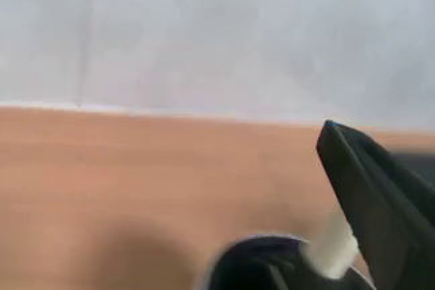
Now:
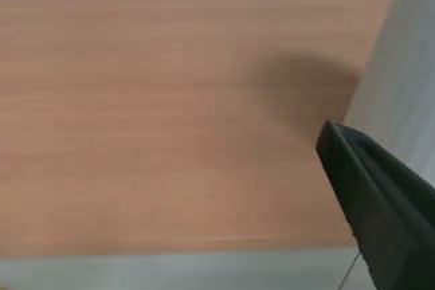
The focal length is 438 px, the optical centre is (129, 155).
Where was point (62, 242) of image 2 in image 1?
out of view
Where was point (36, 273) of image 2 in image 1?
out of view
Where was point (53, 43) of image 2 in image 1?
out of view
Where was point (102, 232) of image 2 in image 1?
out of view
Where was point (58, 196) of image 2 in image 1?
out of view
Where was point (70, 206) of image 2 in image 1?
out of view
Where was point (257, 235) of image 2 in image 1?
out of view
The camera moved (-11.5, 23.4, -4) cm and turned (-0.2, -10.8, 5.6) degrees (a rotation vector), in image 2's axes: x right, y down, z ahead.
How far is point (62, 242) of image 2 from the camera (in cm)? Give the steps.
In image 1: out of view, so can't triangulate
Depth ≈ 38.1 cm
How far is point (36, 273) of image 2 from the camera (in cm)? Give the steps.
In image 1: out of view, so can't triangulate
Depth ≈ 41.6 cm
